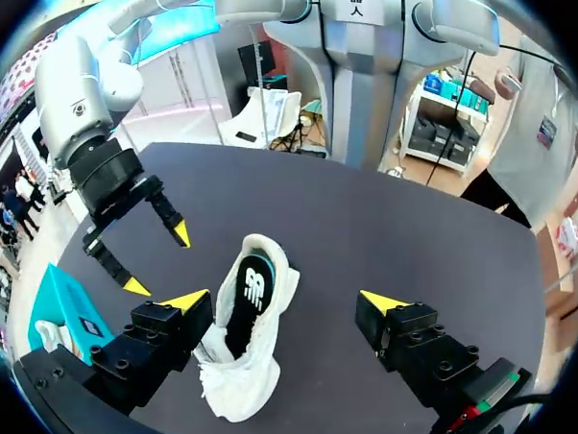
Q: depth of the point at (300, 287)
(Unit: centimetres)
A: That's 33.2 cm.
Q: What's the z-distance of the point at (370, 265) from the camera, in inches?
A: About 13.6 in from the camera.
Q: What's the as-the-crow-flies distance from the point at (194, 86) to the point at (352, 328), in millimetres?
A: Close to 3754 mm.
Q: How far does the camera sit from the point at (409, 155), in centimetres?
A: It's roughly 169.1 cm from the lens.
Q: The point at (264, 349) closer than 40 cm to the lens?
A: Yes.
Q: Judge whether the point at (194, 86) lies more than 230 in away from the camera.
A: No.
